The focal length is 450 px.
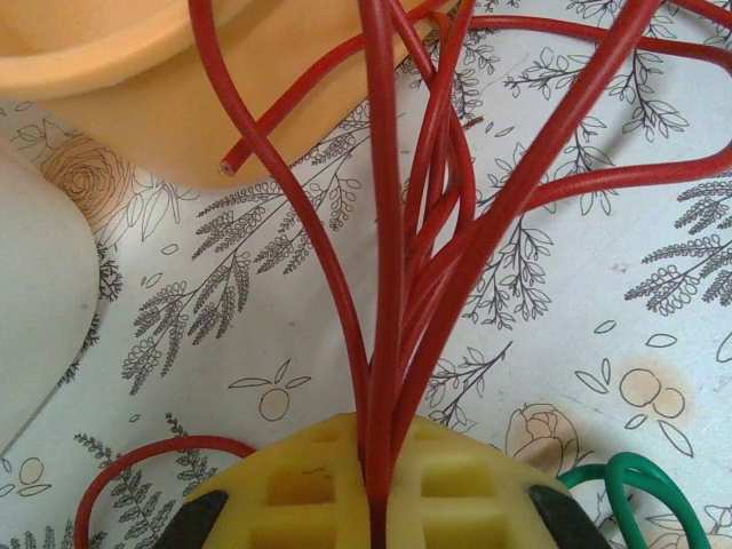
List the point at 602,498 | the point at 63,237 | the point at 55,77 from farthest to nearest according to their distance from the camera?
the point at 63,237 → the point at 602,498 → the point at 55,77

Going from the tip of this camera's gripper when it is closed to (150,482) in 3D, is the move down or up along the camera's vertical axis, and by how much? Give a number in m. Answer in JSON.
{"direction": "down", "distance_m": 0.020}

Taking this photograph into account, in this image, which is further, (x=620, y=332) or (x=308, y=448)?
(x=620, y=332)

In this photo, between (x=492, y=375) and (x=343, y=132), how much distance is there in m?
0.081

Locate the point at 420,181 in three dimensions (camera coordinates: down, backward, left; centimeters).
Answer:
(-2.1, -10.1, -1.1)

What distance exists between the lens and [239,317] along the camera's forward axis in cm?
12.4

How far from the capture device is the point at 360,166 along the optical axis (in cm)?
12.9

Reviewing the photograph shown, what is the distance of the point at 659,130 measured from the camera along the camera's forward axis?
4.53 inches

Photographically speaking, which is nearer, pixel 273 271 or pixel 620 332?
pixel 620 332

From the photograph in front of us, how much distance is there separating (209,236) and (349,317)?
0.066 meters

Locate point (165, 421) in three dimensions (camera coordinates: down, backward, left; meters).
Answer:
(0.039, -0.119, 0.055)

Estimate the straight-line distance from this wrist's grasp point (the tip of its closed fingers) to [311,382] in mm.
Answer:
28

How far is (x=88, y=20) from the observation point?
16.5 cm

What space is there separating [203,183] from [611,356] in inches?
4.52

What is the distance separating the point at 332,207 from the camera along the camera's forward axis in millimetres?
127

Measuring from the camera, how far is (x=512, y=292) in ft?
0.364

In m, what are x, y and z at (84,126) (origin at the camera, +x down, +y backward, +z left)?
(-0.032, -0.095, 0.061)

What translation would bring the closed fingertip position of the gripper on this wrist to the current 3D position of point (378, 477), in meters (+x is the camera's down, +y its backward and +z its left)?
(-0.004, 0.028, 0.001)

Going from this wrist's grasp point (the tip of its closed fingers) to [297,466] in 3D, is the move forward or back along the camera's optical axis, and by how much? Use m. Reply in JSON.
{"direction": "back", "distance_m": 0.023}

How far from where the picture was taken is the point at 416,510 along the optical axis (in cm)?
5.8

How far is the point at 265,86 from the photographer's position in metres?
0.099

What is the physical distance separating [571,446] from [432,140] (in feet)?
0.247

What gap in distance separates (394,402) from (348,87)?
0.091 metres

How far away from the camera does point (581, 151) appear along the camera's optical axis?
11.8cm

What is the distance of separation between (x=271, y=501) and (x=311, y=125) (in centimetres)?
9.5

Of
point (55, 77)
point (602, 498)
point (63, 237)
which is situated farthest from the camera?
point (63, 237)
